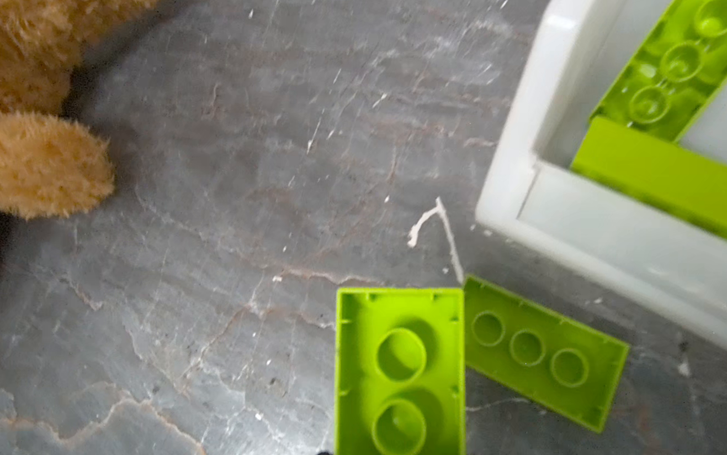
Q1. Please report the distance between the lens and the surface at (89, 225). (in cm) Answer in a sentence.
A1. The range from the camera to the surface at (89, 225) is 23.1cm.

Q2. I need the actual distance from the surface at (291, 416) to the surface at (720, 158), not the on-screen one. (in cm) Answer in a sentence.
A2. The vector from the surface at (291, 416) to the surface at (720, 158) has a length of 21.1cm.

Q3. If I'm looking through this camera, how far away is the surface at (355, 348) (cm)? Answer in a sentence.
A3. Relative to the camera, the surface at (355, 348) sits at a depth of 9.3cm.

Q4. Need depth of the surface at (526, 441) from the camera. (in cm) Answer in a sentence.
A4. Along the camera's viewing axis, the surface at (526, 441) is 13.4cm out.

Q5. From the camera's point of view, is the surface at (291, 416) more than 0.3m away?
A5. No

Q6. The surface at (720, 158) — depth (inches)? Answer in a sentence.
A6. In this image, the depth of the surface at (720, 158) is roughly 5.7in.

